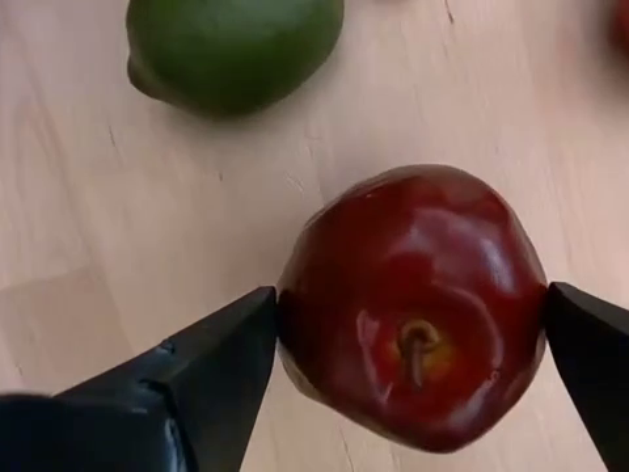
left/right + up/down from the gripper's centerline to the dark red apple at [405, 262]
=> Left: 0.2 centimeters and up: 1.7 centimeters
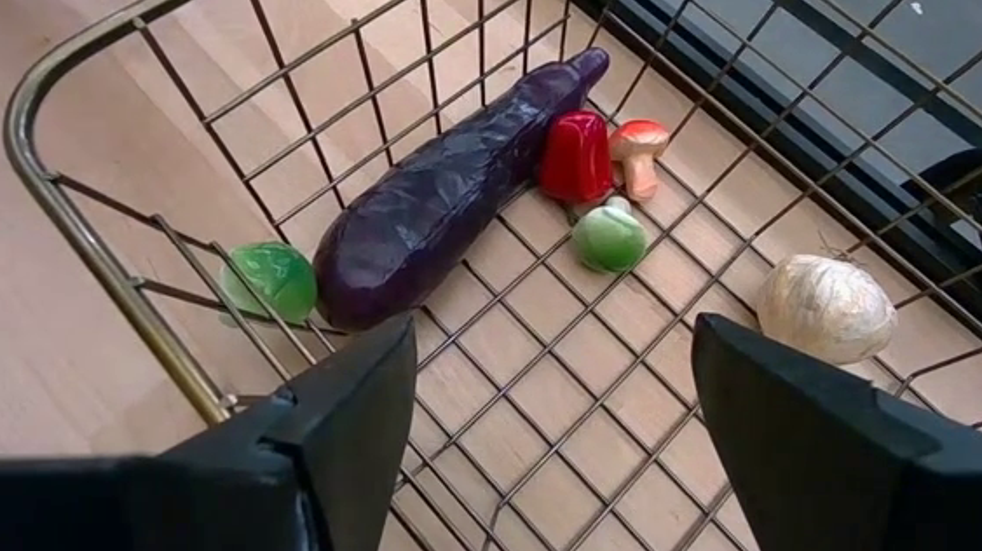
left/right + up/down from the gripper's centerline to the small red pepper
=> Right: 2.2 centimeters and up: 0.8 centimeters
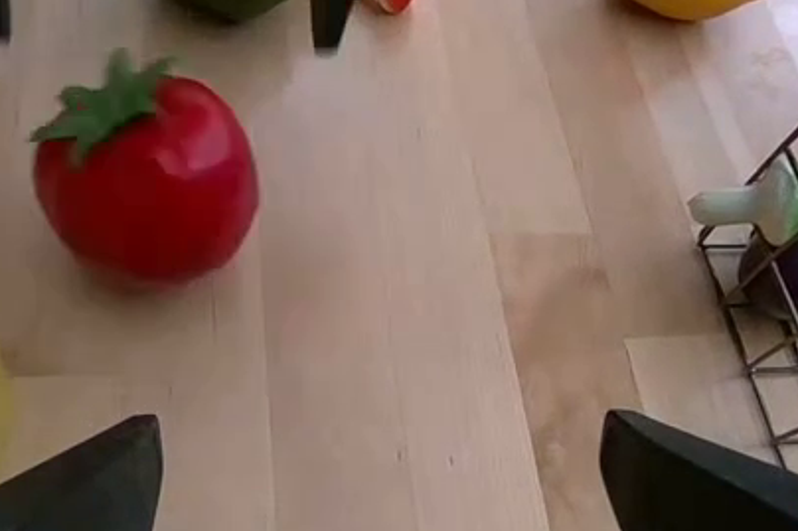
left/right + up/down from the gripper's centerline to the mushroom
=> Right: 14.5 centimeters and up: 2.5 centimeters
